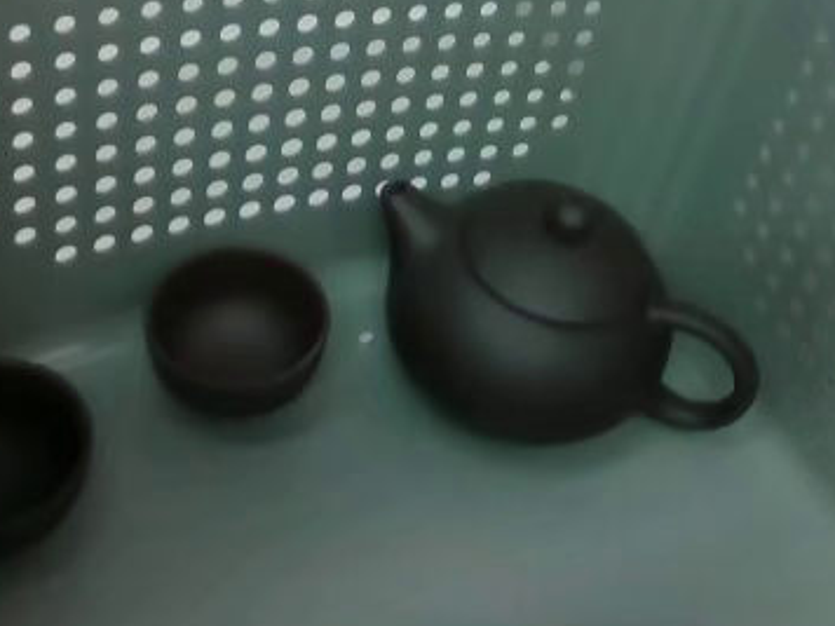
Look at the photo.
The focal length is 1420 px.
**If the black handle were pushed directly toward the centre of the photo, which way would it move in the image, left or right?**
Left.

**To list the black handle ahead of the dark teapot when naming things across the image from one edge to the other, which edge, right or left, do you begin at?**
Right.

